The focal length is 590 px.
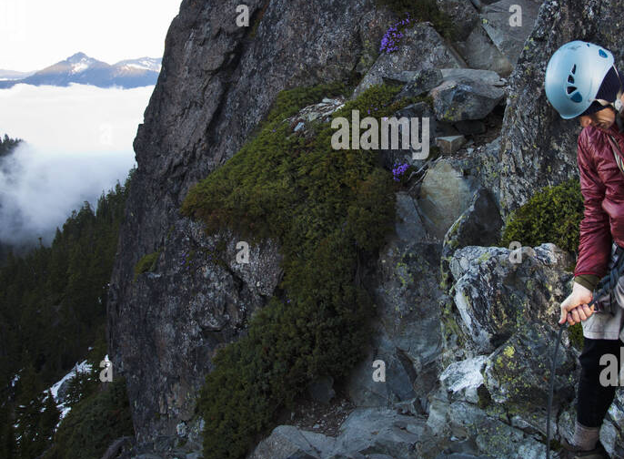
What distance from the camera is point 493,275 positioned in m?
7.74

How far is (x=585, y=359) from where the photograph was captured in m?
4.91

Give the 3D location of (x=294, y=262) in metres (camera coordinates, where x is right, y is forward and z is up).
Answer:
(-0.37, 13.65, -0.72)

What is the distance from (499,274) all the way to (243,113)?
14.7m

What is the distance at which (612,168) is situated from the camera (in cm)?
455

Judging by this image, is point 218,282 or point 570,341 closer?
point 570,341

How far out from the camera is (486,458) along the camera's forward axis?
7362 millimetres

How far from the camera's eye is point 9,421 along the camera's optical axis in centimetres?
4730

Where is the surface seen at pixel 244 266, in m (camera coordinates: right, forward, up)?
(-1.60, 14.77, -0.86)

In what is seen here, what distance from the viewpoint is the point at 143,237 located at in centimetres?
2495

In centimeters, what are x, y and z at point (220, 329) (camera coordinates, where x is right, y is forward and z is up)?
(-224, 1551, -246)

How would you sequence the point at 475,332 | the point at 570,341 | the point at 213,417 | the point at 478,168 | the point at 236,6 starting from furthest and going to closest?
the point at 236,6, the point at 213,417, the point at 478,168, the point at 475,332, the point at 570,341

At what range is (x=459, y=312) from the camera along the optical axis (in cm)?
863

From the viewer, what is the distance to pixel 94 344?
78.3m

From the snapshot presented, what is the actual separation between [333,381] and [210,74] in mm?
13851

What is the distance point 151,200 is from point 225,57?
6.70 m

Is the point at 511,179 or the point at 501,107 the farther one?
the point at 501,107

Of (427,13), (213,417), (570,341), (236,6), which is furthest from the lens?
(236,6)

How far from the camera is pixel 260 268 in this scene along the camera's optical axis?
568 inches

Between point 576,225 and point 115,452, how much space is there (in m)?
17.0

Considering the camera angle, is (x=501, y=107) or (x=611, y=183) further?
(x=501, y=107)

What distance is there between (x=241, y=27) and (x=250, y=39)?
2.37 feet

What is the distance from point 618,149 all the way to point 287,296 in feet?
32.2
